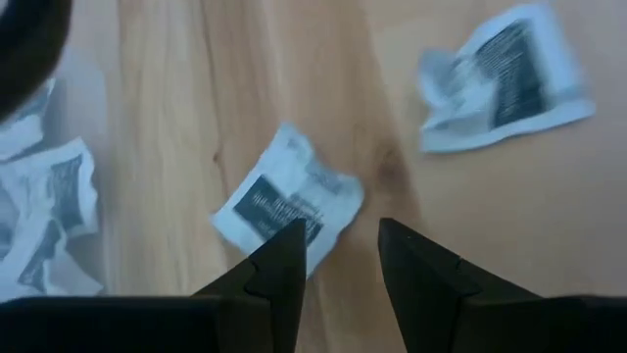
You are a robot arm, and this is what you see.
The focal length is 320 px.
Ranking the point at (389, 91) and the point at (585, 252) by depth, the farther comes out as the point at (389, 91).
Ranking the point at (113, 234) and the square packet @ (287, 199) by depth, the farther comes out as the point at (113, 234).
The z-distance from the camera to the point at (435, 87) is 12 centimetres.
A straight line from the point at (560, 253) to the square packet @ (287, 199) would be 10 centimetres long.
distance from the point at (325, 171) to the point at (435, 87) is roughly 5 centimetres
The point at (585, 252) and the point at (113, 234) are 19 centimetres apart.
